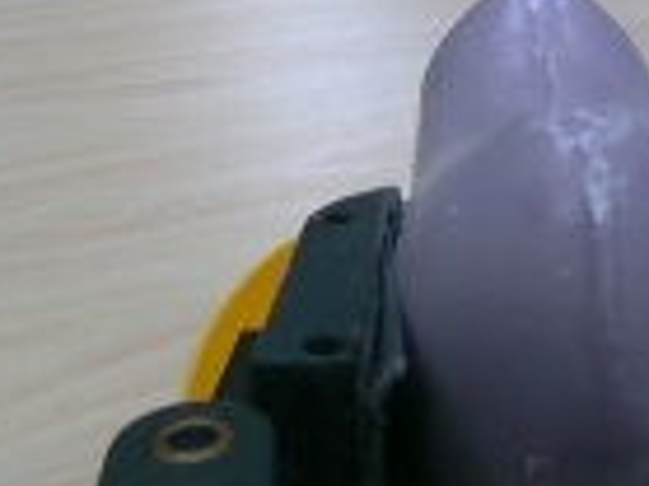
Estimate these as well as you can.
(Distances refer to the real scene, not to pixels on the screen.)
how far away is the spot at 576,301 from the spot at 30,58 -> Approx. 351 millimeters
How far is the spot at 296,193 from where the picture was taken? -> Approx. 320 millimeters
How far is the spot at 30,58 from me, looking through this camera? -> Approx. 392 millimeters
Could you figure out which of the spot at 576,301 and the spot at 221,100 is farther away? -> The spot at 221,100
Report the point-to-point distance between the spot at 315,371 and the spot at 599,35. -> Approx. 51 millimeters
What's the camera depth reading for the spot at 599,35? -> Approx. 103 millimeters
